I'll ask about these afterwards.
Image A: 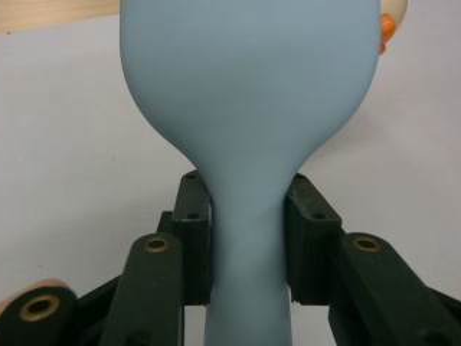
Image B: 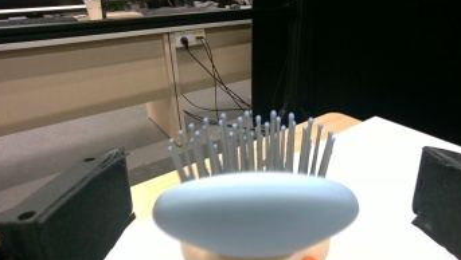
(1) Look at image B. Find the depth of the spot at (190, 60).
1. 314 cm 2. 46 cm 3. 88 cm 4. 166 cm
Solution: 4
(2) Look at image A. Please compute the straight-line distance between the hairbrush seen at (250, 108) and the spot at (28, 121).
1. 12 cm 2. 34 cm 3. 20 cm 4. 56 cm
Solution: 3
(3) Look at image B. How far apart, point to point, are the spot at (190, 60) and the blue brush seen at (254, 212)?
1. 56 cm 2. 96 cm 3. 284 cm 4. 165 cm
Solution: 4
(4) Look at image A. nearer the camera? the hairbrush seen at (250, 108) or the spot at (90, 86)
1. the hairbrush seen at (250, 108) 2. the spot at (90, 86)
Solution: 1
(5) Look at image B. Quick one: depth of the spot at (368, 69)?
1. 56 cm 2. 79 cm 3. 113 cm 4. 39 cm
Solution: 3
